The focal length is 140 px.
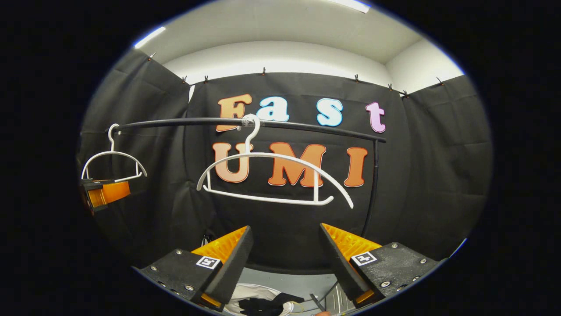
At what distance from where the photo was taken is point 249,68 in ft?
3.448

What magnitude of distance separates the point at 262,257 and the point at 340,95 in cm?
182.7

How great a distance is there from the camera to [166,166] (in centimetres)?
81.1

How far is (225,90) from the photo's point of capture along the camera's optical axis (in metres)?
1.017

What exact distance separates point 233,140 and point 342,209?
40.81 inches

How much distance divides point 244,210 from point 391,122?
5.191 feet

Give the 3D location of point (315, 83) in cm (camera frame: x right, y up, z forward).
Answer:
(29.8, 77.4, 101.3)

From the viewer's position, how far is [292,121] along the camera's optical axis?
100.3cm

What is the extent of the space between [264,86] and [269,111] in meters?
0.291

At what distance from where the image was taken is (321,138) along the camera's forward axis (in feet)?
3.188

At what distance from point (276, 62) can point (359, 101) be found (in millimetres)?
914

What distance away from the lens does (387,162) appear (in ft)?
3.094

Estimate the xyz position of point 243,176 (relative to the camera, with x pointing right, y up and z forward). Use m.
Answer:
(-0.278, -0.123, 0.982)

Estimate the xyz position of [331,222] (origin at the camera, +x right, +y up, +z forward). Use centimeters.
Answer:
(40.1, -55.0, 96.0)

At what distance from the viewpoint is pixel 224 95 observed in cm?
101.5

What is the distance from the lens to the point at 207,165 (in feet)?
3.373

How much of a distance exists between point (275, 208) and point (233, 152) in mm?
573

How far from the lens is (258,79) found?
3.364 ft
